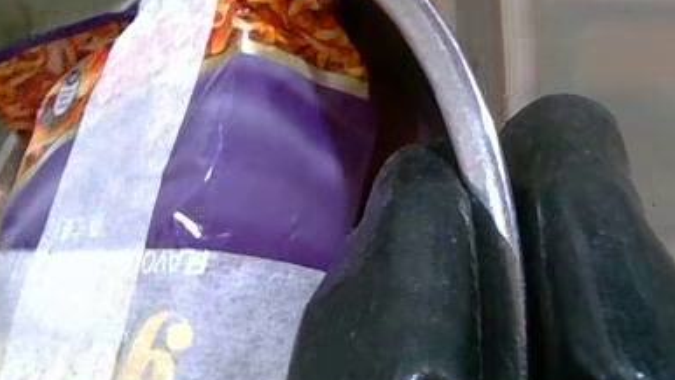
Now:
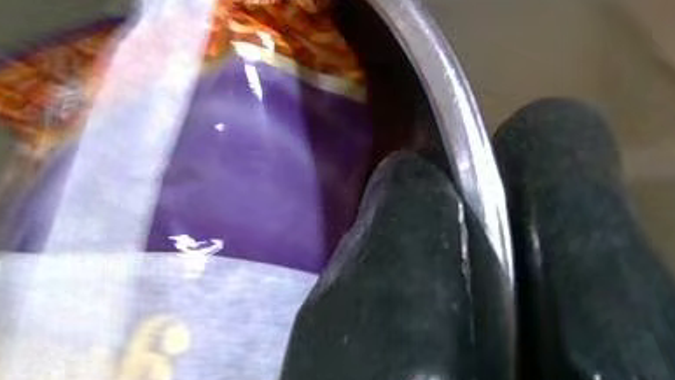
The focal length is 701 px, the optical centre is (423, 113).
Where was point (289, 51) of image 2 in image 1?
moved
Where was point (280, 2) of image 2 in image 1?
moved
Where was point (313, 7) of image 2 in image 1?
moved
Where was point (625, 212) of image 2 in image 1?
on the gripper
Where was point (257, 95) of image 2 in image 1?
moved
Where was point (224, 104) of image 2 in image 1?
moved
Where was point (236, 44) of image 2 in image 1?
moved
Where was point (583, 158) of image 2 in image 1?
on the gripper
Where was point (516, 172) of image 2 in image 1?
on the gripper
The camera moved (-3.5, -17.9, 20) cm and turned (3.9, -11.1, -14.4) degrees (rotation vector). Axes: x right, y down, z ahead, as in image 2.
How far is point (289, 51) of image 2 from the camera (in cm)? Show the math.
Match in image 1: it moved, so can't triangulate
Depth by eye ≈ 12.2 cm
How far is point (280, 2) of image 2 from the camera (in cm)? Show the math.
Match in image 1: it moved, so can't triangulate
Depth by eye ≈ 12.5 cm
